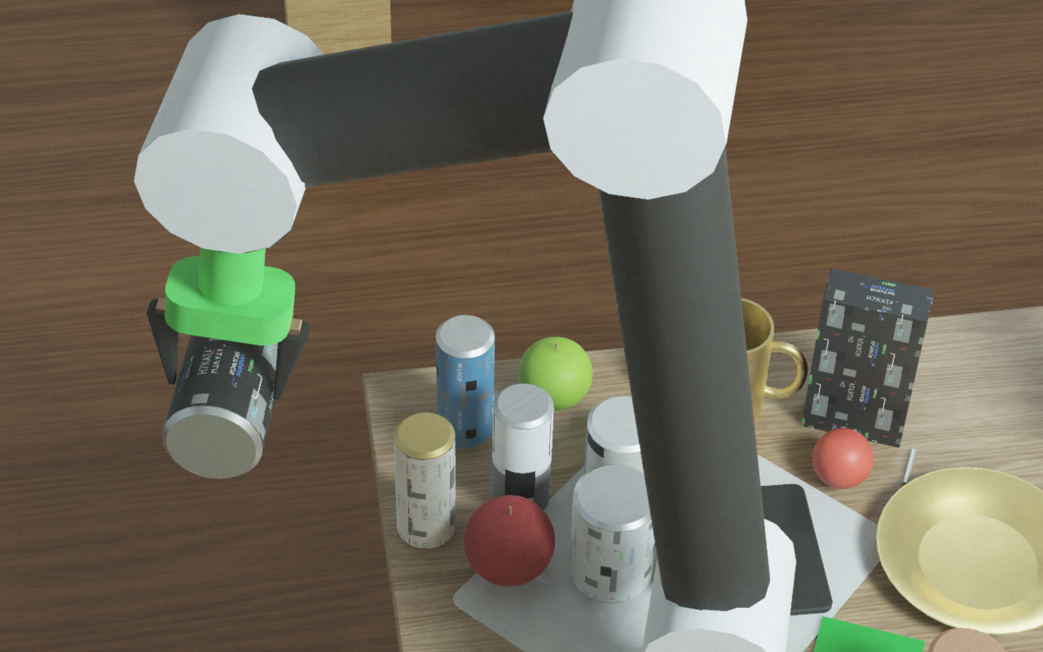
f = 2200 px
Give the depth of the ball near x=842, y=458 relative to the camera. Answer in feet. Format: JSON
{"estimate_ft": 6.6}
What distance separates the can near x=221, y=407 from the camera, in feet? Format: JSON
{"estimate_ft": 5.2}
Tell which is farther away: the surface at x=471, y=190 or the plate near x=967, y=548. Format: JSON
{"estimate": "surface at x=471, y=190"}
Depth of the surface at x=127, y=347 from the viewer, in feet? Format: JSON
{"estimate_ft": 9.8}
From the camera, how far is the surface at x=290, y=553, in feet? Format: JSON
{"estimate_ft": 9.0}
What depth does the camera see the surface at x=464, y=216 at, in feet? Format: JSON
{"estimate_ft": 10.4}
